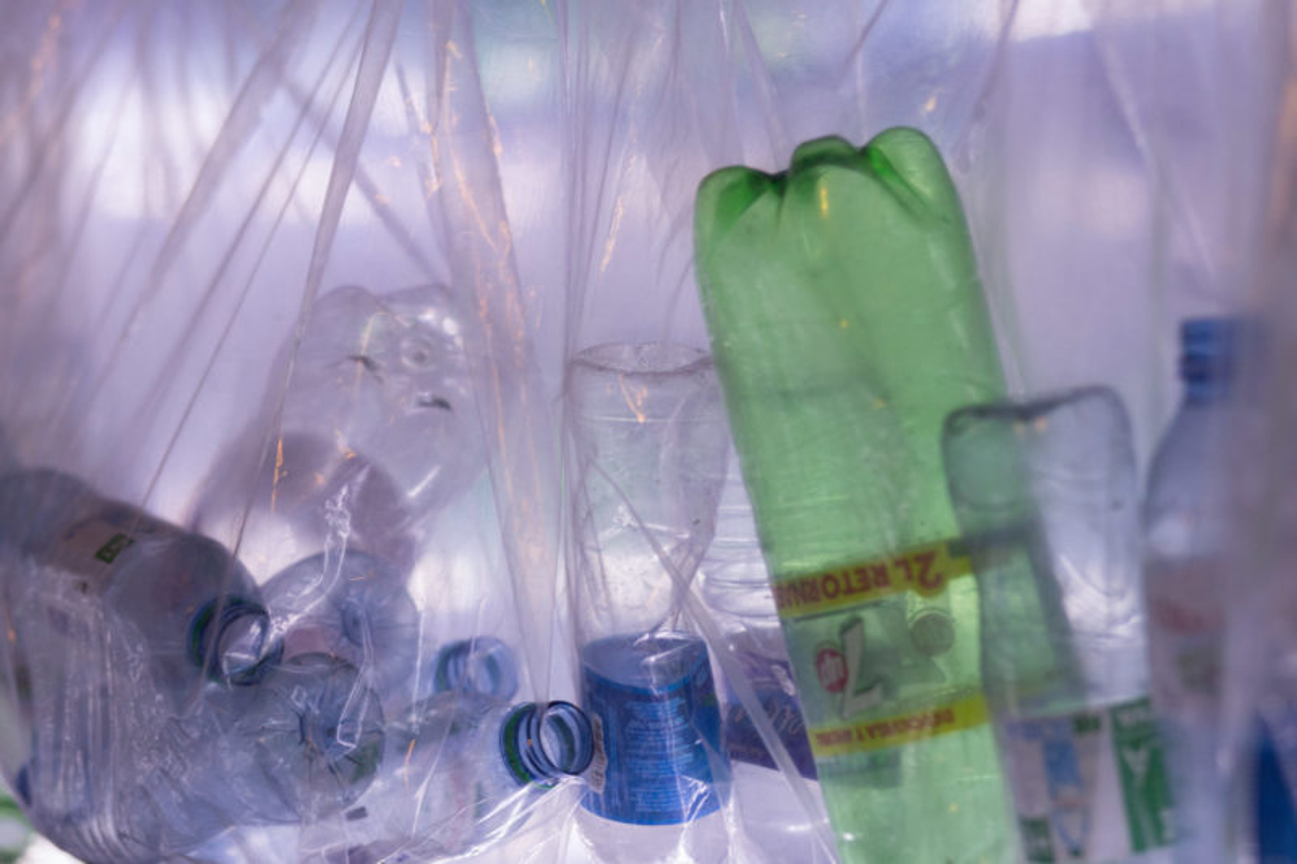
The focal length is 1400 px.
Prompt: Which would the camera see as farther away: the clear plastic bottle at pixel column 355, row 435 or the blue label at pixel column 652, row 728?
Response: The clear plastic bottle

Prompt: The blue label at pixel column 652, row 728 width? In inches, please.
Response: 1.9 in

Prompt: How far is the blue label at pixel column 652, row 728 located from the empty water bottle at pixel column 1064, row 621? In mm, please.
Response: 170 mm

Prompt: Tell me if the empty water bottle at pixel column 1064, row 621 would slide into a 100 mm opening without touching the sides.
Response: Yes

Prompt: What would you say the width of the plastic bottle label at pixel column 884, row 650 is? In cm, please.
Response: 7.5 cm

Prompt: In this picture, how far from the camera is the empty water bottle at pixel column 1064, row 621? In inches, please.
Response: 18.3 in

